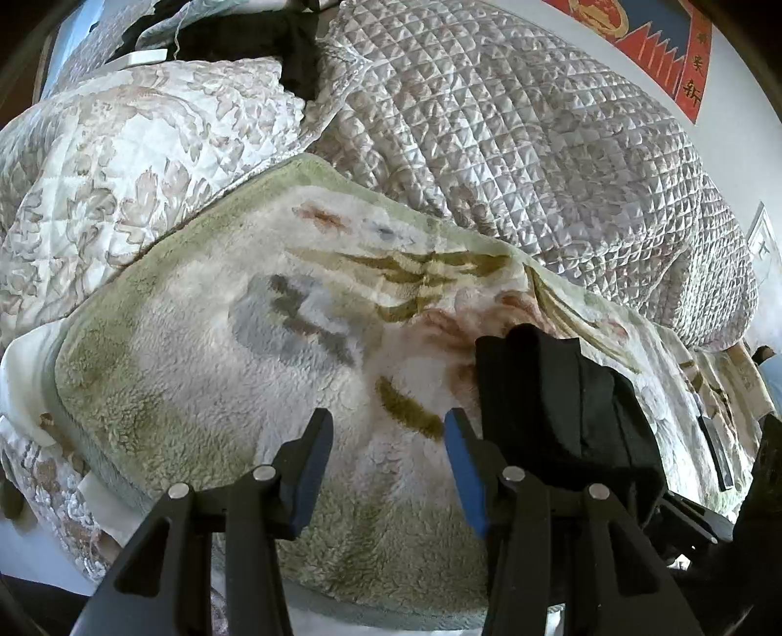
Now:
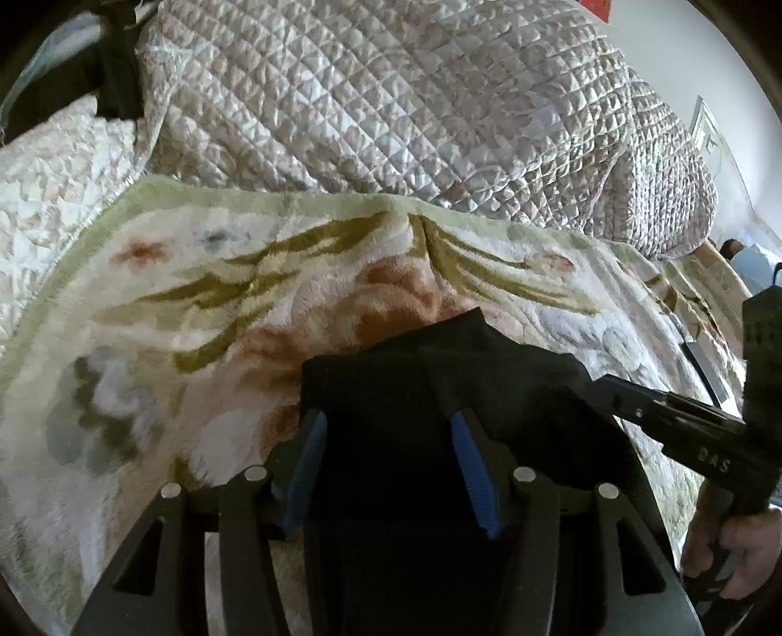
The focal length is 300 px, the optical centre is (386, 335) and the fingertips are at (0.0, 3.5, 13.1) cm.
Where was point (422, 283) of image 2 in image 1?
[537, 314]
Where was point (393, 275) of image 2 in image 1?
[520, 303]
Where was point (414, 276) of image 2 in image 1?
[533, 309]
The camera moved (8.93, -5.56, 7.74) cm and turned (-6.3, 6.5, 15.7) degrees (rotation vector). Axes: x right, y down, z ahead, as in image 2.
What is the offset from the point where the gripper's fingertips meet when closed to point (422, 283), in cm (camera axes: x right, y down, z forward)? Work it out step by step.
Match in image 1: (537, 314)
Lens distortion: too large to triangulate
Estimated depth: about 24.2 cm
Right of the camera = (x - centre x) * depth / focal length = (422 - 386) * 24.2 / 300 = 2.9 cm
Down from the camera = (y - centre y) * depth / focal length = (283 - 335) * 24.2 / 300 = -4.2 cm
From the fingertips = (right, down, depth) - fingertips = (2.9, -4.2, 24.2) - (0.0, 3.5, 13.1) = (2.9, -7.7, 11.1) cm
If I closed now, would that point be between the fingertips? no
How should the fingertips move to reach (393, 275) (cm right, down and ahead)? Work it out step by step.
Match in image 1: (520, 303)
Lens distortion: too large to triangulate
Estimated depth: about 24.0 cm
Right of the camera = (x - centre x) * depth / focal length = (393 - 386) * 24.0 / 300 = 0.6 cm
Down from the camera = (y - centre y) * depth / focal length = (275 - 335) * 24.0 / 300 = -4.8 cm
From the fingertips = (right, down, depth) - fingertips = (0.6, -4.8, 24.0) - (0.0, 3.5, 13.1) = (0.6, -8.3, 10.9) cm
If I closed now, would that point be between the fingertips? no
